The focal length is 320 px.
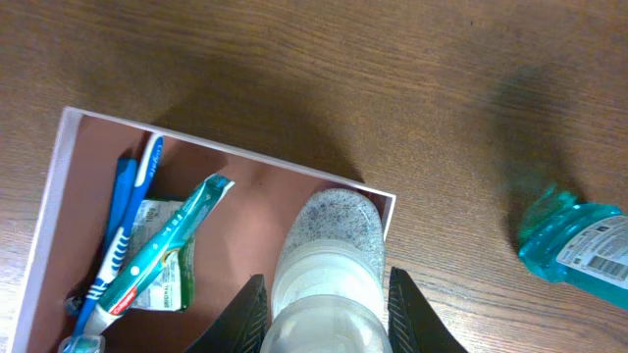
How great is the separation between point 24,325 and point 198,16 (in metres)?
0.246

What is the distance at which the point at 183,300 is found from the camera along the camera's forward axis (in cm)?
24.3

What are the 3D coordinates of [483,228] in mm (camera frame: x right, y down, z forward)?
(151, 47, 277)

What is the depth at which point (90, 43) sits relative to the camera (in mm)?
263

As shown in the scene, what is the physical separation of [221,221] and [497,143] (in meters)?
0.248

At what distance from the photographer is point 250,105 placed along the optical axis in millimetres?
268

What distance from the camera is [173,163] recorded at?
26.7cm

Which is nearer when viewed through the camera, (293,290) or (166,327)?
(293,290)

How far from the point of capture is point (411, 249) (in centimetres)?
27.7

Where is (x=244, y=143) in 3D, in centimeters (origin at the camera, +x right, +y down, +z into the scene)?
(-5.6, -2.7, 26.9)

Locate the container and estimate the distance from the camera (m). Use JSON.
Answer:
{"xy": [249, 212], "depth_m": 0.270}

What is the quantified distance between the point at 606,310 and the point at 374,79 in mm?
292

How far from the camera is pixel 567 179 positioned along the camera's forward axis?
0.911ft

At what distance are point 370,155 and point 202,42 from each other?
17.0 centimetres

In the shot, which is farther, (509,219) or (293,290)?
(509,219)

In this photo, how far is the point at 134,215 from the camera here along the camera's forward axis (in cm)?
23.4

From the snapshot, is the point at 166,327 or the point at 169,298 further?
the point at 166,327

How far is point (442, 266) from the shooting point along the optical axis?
278mm
